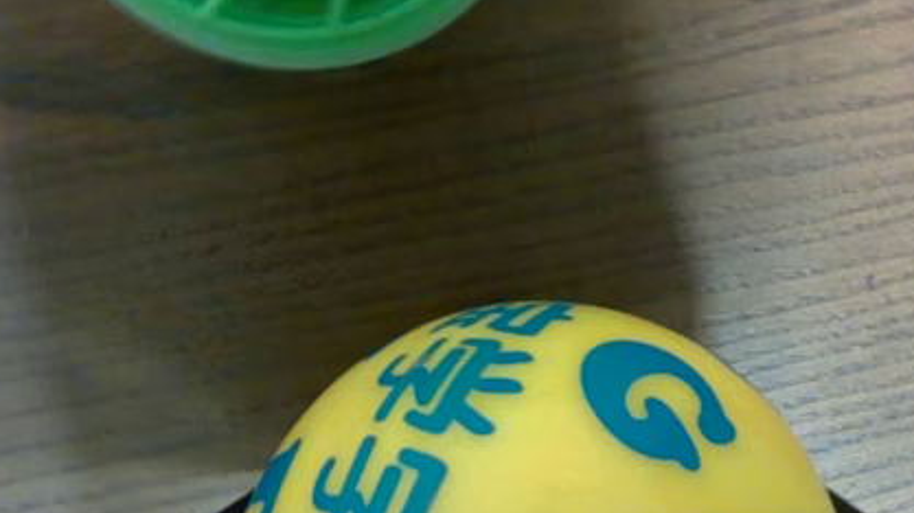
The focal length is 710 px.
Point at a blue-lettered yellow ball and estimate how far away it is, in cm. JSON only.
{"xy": [542, 496], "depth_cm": 6.3}
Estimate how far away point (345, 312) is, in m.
0.102
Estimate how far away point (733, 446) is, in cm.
7.1
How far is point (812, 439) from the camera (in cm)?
12.2
